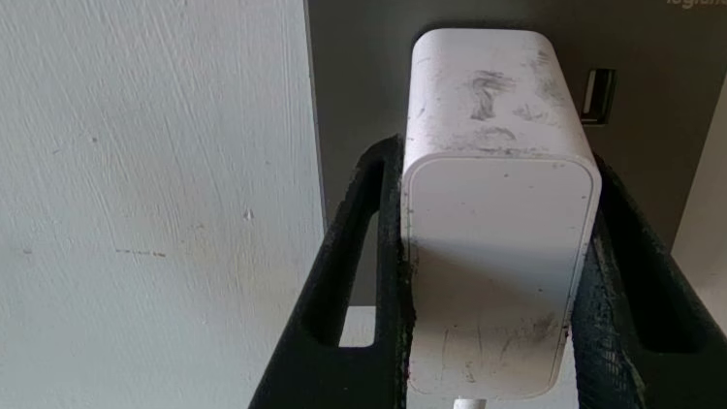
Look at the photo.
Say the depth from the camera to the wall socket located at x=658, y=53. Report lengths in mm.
That's 128 mm.

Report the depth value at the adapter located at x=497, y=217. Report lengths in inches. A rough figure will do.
Estimated at 4 in.

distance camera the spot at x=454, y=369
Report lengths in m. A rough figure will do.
Somewhere near 0.12 m.

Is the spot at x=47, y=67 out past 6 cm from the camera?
yes

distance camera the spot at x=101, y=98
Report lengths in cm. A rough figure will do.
I'd estimate 15 cm.

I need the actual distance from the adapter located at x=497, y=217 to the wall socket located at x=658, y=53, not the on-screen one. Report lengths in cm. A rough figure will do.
Just about 6 cm.

